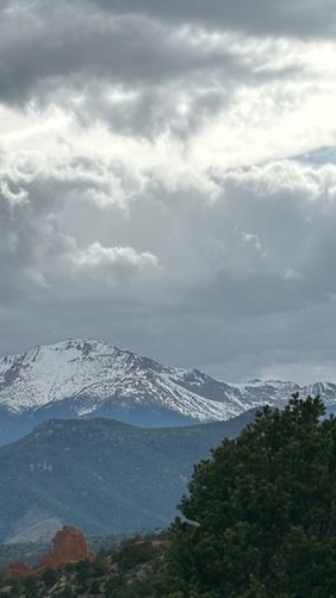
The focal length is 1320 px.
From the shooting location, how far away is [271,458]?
56.8 metres

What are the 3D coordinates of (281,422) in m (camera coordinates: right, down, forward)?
(5.02, 5.44, 57.96)

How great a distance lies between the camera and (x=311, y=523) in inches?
2192

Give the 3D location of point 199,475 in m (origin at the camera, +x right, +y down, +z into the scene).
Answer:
(1.39, 7.81, 58.09)

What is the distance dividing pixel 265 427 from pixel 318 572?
26.3ft

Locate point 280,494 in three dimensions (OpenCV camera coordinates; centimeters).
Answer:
(468, 815, 5462)

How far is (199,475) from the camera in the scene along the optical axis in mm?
58086

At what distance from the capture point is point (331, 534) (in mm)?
55243

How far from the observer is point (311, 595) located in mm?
52517

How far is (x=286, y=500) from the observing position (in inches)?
2161

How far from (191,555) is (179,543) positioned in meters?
1.13

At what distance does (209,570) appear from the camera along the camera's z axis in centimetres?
5510

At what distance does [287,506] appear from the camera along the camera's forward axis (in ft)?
180

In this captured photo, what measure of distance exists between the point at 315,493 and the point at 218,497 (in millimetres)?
4691

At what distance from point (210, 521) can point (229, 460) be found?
2.86m

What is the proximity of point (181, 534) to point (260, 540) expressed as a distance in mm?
3726

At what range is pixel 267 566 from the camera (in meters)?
54.8

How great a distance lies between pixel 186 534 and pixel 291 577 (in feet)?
19.2
